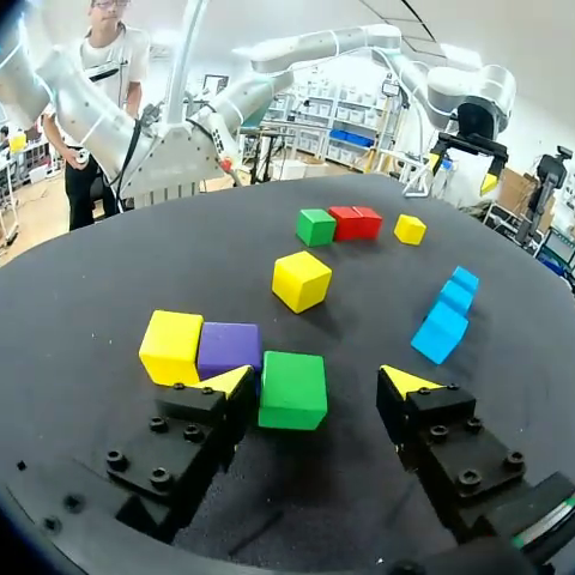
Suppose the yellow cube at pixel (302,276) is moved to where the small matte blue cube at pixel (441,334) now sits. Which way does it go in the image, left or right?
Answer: right
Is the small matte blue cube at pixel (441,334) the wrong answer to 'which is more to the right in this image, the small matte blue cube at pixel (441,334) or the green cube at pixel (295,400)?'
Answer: no
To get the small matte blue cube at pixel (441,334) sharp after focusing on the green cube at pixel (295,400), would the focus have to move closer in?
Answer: no
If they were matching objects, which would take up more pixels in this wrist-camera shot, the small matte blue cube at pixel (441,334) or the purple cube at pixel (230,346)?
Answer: the purple cube
